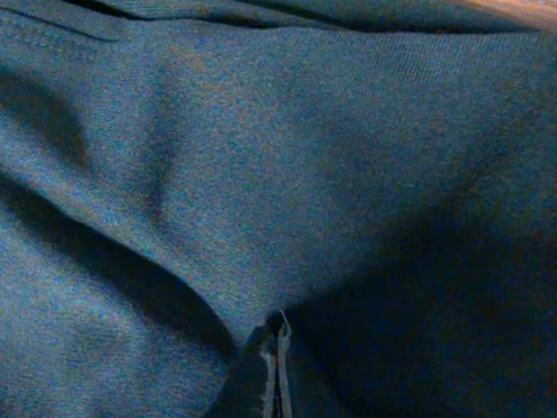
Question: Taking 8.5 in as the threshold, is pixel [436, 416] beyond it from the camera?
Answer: No.

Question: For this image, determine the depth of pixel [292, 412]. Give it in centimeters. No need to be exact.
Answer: Close to 6 cm.

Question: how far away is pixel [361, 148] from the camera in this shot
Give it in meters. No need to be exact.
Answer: It's roughly 0.10 m from the lens.

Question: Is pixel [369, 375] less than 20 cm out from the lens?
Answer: Yes.

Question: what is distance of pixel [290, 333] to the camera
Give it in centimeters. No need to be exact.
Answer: The depth is 9 cm.

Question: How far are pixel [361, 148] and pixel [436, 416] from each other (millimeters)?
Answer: 61 mm or so.

